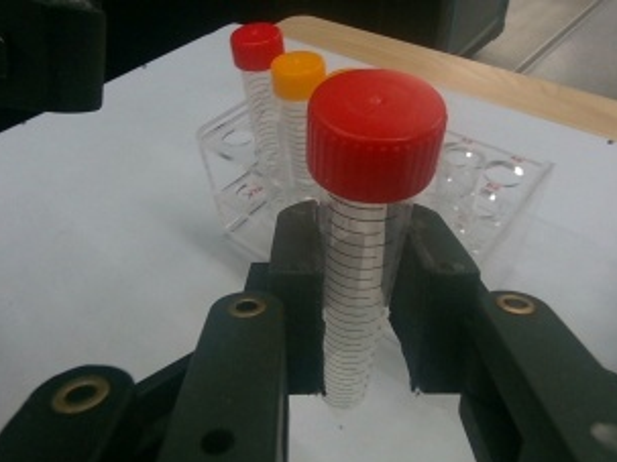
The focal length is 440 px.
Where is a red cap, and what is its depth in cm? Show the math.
Position in the image: (375, 108)
Opposite edges: (308, 136), (442, 136)
Span in the image = 442 - 308 = 134 px
True span ≈ 1.9 cm
Depth = focal length · true span / span in the image = 440 · 1.9 / 134 = 6.2 cm
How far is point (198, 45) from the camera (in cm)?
46.4
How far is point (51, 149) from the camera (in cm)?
34.6
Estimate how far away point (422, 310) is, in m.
0.078
